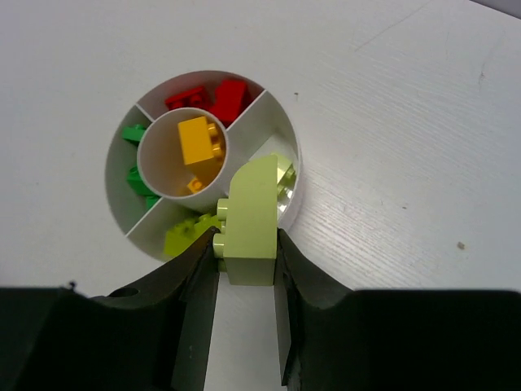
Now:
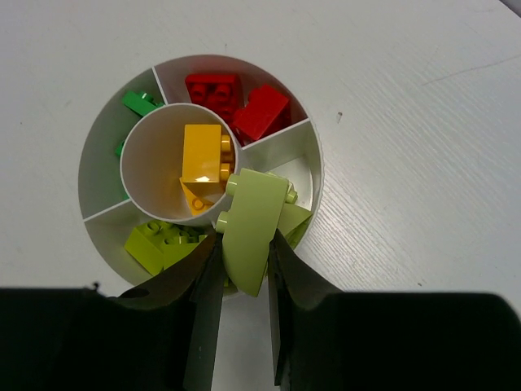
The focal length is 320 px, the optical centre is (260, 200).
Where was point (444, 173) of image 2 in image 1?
[395, 113]
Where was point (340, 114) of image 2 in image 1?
[296, 94]
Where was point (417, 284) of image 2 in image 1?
[402, 208]
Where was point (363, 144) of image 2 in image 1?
[322, 111]
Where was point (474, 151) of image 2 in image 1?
[412, 89]
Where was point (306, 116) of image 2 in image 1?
[263, 89]
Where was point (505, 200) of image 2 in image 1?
[450, 119]
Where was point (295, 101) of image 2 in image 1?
[252, 82]
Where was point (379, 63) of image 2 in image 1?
[316, 46]
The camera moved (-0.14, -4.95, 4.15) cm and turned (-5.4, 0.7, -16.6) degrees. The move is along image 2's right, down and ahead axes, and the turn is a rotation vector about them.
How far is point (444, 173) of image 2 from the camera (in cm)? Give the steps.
In image 1: (395, 113)
Lens distortion: small
Corrected for the turn = (395, 113) rotated by (5.4, -0.7, 16.6) degrees = (418, 124)
Disparity in y = 124 − 173 = -49 px
Pixels from centre = 124 − 200 = -76 px
Depth = (focal length × move down − pixels from centre × move ahead) ÷ disparity = (320 × (-4.95) − (-76) × 4.15) ÷ (-49) = (-1584 − (-315.4)) ÷ (-49) = -1268.6 ÷ (-49) = 25.9 cm
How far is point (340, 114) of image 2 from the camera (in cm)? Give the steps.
In image 1: (296, 94)
Lens distortion: small
Corrected for the turn = (296, 94) rotated by (5.4, -0.7, 16.6) degrees = (327, 75)
Disparity in y = 75 − 114 = -39 px
Pixels from centre = 75 − 200 = -125 px
Depth = (focal length × move down − pixels from centre × move ahead) ÷ disparity = (320 × (-4.95) − (-125) × 4.15) ÷ (-39) = (-1584 − (-518.75)) ÷ (-39) = -1065.25 ÷ (-39) = 27.3 cm
